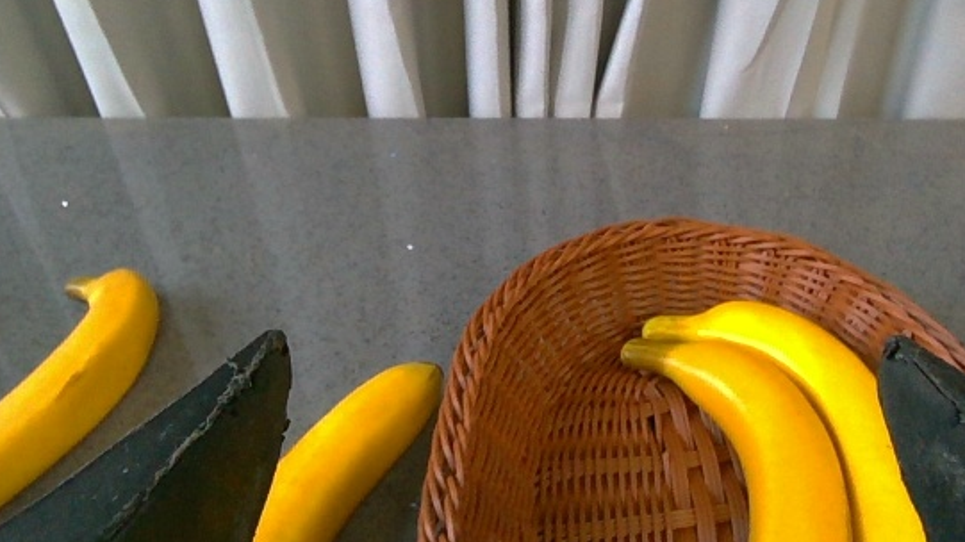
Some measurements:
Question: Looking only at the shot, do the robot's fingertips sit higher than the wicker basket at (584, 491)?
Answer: yes

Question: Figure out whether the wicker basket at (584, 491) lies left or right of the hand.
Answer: right

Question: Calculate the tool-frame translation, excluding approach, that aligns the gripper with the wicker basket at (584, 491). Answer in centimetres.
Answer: 1.8 centimetres right; 21.2 centimetres down

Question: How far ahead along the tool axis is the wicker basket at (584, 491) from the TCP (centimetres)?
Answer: 13.9 centimetres

